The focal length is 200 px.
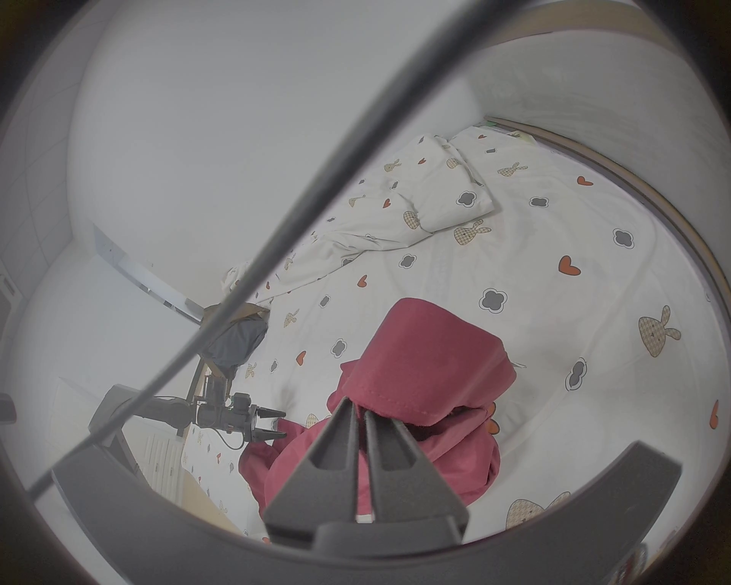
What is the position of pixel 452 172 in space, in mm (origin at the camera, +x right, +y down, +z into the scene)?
(236, -325, 454)

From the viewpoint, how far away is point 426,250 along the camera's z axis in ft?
1.501

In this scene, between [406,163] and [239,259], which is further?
[239,259]

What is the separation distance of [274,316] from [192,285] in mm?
1556

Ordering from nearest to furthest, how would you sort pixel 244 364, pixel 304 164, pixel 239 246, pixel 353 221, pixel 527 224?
pixel 527 224, pixel 353 221, pixel 244 364, pixel 304 164, pixel 239 246

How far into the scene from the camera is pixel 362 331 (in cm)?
43.9

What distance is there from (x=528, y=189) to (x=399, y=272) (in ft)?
1.269

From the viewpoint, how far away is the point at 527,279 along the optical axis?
0.892 ft

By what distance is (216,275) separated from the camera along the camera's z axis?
4.802 feet

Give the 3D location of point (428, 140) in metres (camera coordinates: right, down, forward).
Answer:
(0.251, -0.604, 0.640)

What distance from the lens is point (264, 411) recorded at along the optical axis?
0.391 meters

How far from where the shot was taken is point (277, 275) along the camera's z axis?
90.5cm

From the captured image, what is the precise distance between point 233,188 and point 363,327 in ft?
3.791

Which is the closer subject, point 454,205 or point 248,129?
point 454,205

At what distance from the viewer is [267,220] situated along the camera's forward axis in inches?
44.11

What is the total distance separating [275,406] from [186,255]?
1624 mm

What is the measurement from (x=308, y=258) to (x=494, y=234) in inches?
23.81

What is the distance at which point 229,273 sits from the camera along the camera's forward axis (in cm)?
132.1

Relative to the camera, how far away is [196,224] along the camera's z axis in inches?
43.23

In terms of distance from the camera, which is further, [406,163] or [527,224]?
[406,163]

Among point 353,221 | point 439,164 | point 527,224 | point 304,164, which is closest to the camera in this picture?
point 527,224

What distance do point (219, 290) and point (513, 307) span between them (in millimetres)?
2024

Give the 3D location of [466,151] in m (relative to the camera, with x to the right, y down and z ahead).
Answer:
(0.396, -0.550, 0.609)
